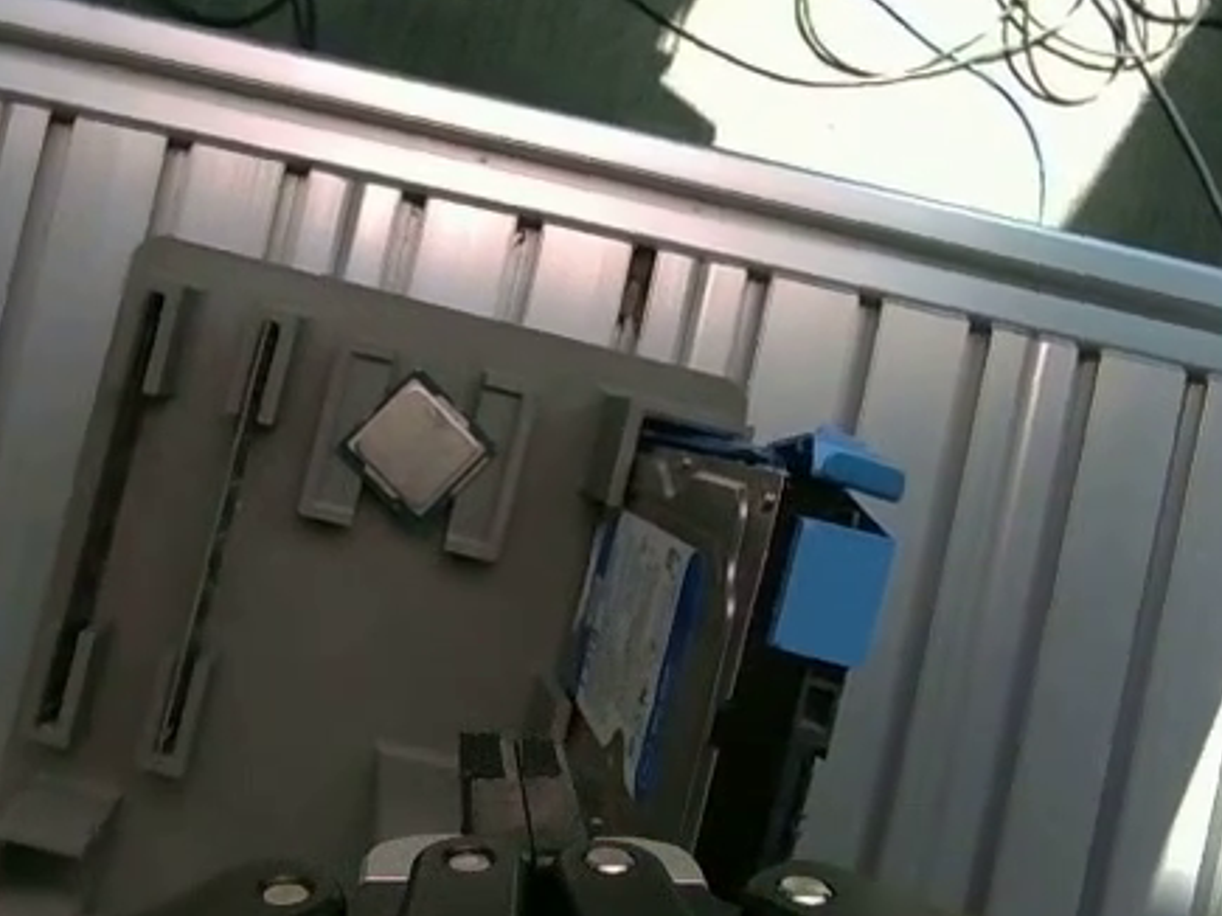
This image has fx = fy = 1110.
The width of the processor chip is 4 cm.
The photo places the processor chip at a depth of 35 cm.
